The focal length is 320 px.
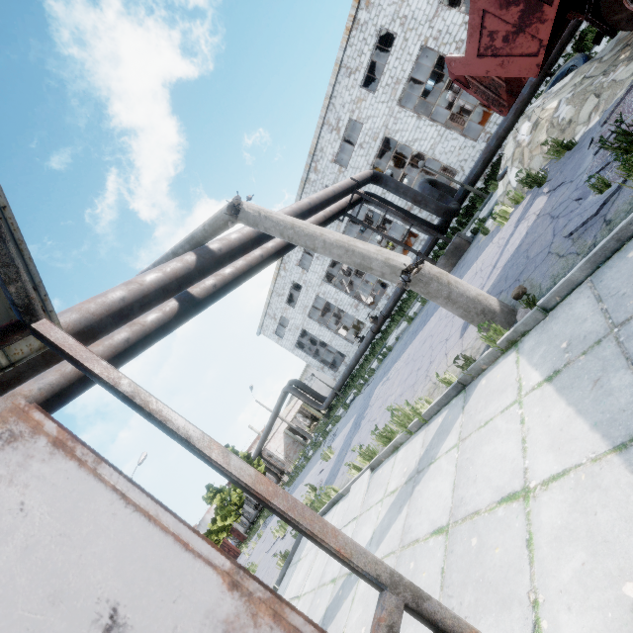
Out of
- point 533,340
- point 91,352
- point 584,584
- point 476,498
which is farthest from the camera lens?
point 533,340

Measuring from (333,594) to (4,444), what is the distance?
562 cm

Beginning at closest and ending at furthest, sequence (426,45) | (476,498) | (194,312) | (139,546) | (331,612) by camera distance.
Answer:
(139,546), (476,498), (331,612), (194,312), (426,45)

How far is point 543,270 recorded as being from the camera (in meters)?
4.33

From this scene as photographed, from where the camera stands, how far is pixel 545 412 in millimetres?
2668

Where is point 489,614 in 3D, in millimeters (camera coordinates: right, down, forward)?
(1129, 1951, 2070)

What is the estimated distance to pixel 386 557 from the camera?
12.6ft

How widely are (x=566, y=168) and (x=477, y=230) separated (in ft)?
18.4

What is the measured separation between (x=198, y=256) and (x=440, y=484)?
17.6ft

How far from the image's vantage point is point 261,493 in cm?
126

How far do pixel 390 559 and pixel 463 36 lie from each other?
2215 cm

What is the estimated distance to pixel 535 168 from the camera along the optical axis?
749cm

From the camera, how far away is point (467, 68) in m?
6.78

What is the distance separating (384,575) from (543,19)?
8.41 metres

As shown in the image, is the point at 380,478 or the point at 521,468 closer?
the point at 521,468

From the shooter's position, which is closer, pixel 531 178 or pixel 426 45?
pixel 531 178

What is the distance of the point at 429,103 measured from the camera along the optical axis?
32.0 meters

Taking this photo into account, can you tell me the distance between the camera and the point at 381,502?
5035 mm

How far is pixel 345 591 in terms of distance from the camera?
436 centimetres

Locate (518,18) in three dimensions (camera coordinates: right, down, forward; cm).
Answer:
(364, -537, 570)

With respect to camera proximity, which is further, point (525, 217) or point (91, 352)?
point (525, 217)

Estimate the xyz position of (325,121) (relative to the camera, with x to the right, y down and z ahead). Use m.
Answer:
(0.62, -12.93, 20.95)

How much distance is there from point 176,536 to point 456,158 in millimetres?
22380
